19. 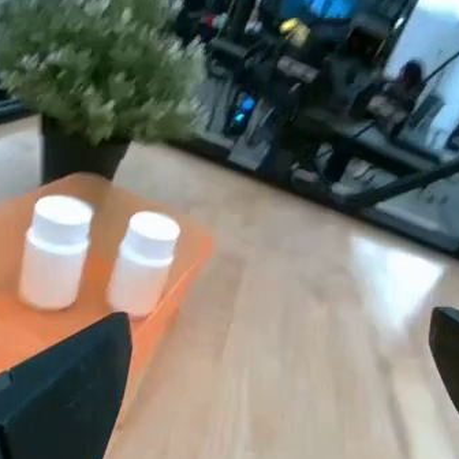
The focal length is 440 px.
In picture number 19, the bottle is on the left.
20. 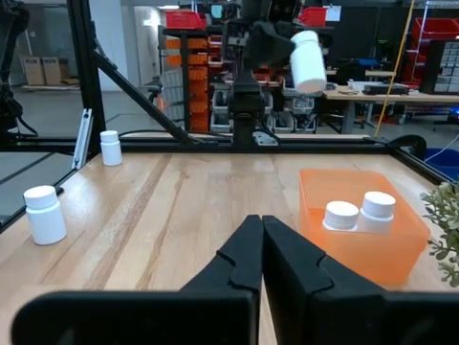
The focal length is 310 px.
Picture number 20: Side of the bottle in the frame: left.
